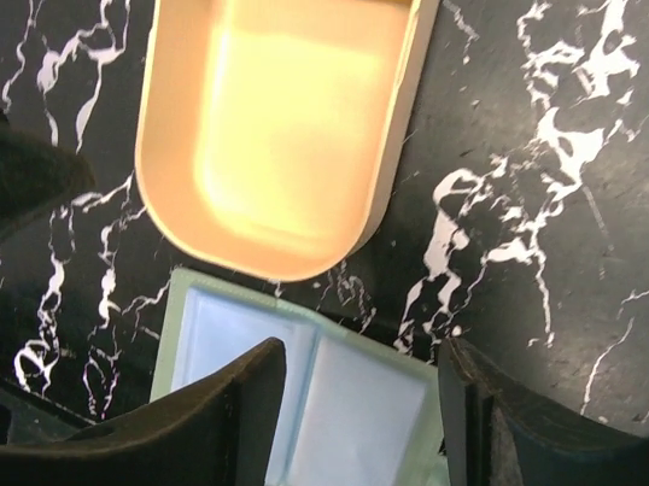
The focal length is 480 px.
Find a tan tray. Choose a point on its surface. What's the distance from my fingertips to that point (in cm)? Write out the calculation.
Where the fingertips would meet: pixel (361, 346), depth ≈ 14.9 cm
Tan tray: pixel (278, 100), depth ≈ 21.6 cm
Forward = object depth − fingertip depth = 21.6 − 14.9 = 6.7 cm
Right of the fingertips ≈ -4.2 cm
Down from the fingertips ≈ -10.5 cm
Total distance = √(forward² + right² + down²) = √(6.7² + (-4.2)² + (-10.5)²) = 13.1 cm
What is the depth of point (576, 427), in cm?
7.5
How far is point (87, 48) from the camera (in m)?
0.234
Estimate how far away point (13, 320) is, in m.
0.279
